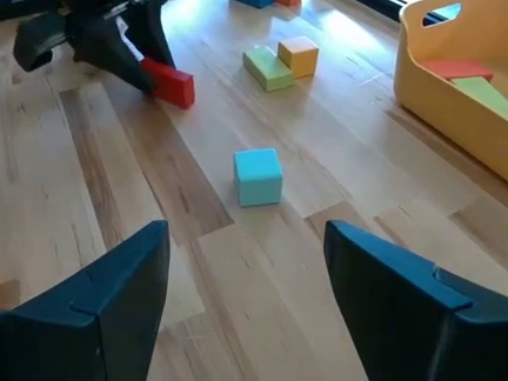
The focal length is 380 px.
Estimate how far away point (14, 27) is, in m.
0.501
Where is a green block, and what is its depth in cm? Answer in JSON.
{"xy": [269, 71], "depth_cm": 37.5}
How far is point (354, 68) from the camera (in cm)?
40.0
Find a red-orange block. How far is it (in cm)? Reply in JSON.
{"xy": [175, 85], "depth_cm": 35.1}
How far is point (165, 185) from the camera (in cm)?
29.5
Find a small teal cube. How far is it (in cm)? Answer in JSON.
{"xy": [259, 174], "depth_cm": 25.8}
